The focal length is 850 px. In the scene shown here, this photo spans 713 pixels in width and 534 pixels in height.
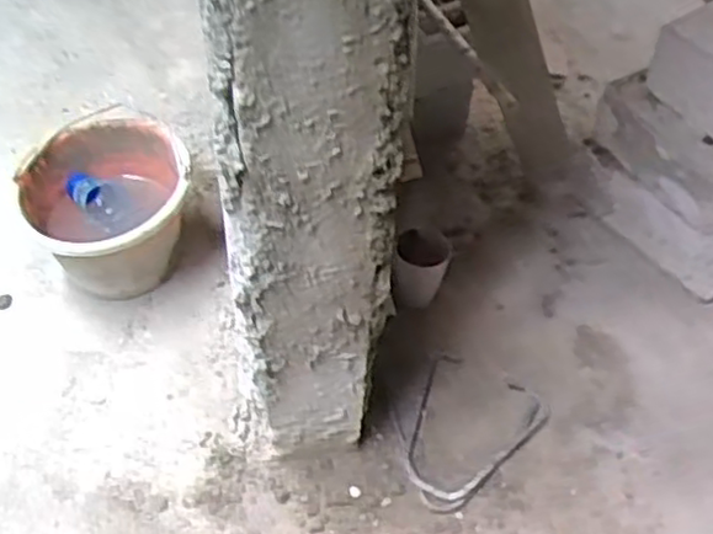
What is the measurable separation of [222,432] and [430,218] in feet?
1.405

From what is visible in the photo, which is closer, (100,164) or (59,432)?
(59,432)

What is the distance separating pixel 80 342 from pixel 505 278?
57.4 centimetres

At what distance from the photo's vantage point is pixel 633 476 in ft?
3.332

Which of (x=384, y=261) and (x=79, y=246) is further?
(x=79, y=246)

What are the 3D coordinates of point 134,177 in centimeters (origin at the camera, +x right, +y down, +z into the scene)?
(-30.8, -12.4, 117.1)

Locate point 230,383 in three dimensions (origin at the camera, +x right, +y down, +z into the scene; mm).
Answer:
(-156, 145, 1053)

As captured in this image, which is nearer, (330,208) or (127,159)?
(330,208)

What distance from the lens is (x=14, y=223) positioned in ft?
4.041

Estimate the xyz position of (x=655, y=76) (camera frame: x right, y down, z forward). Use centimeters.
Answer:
(38.9, -24.7, 110.2)

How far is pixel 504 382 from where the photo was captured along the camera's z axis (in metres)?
1.072

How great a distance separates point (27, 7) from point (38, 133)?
33.4 centimetres

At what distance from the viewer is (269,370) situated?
2.754 ft

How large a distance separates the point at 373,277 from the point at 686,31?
563 mm

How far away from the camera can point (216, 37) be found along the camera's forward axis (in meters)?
0.561

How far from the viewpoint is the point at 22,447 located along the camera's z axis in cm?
101.7

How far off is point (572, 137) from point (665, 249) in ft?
0.697

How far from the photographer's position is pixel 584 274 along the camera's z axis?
1188 mm

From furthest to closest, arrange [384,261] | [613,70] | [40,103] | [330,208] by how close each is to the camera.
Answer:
[613,70], [40,103], [384,261], [330,208]

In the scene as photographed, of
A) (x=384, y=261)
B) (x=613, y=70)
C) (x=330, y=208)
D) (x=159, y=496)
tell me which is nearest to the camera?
(x=330, y=208)

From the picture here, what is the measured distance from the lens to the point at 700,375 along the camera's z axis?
3.609ft

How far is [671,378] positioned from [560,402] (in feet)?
0.517

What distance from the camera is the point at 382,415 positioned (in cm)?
101.5
